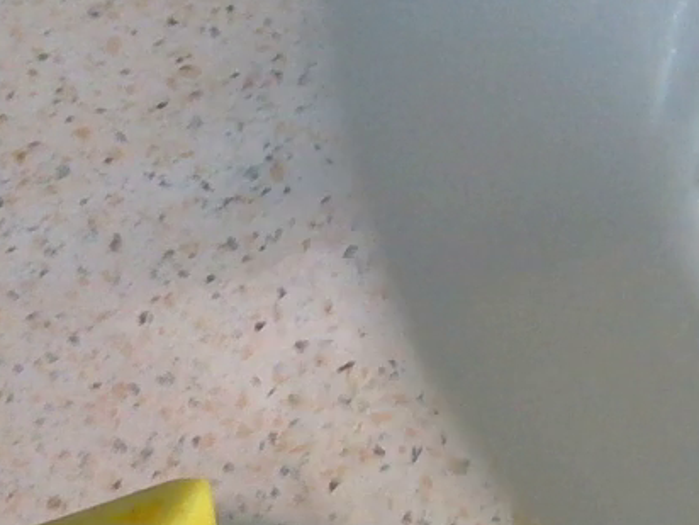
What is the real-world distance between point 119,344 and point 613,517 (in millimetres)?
110

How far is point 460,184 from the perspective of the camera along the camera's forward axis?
0.14 m

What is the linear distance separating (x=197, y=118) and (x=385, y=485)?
89mm

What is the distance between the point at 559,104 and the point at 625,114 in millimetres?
13

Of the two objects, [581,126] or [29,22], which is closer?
[581,126]

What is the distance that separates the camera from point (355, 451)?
140mm

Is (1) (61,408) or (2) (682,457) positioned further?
(1) (61,408)

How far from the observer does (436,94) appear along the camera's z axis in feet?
0.45

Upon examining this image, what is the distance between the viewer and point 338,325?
0.14m

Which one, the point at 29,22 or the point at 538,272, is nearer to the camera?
the point at 538,272

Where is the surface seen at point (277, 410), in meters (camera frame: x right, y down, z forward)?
(-0.015, 0.032, 0.142)

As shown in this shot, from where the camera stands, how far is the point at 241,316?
14.4cm

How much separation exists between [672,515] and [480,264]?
0.202 feet

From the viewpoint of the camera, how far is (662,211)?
130 mm

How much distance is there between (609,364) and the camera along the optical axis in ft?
0.43

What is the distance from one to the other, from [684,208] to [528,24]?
48mm

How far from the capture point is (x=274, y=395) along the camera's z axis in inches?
5.62

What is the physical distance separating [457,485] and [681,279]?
6.1 centimetres

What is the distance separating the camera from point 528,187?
13.5 cm

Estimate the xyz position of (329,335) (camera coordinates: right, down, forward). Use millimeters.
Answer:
(-4, 15, 141)

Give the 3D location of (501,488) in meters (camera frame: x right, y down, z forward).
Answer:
(0.031, 0.046, 0.134)
